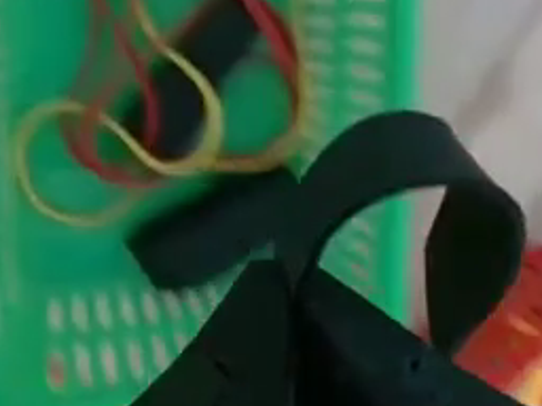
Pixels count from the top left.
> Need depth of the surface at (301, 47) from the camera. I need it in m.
0.211 m.
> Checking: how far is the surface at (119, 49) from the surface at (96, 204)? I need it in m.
0.050 m.
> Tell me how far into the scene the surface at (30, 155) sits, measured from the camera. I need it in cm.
20.5 cm.
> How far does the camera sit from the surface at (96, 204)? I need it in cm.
21.5 cm.
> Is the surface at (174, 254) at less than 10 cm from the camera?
Nope.
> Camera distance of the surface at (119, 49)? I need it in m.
0.201 m.
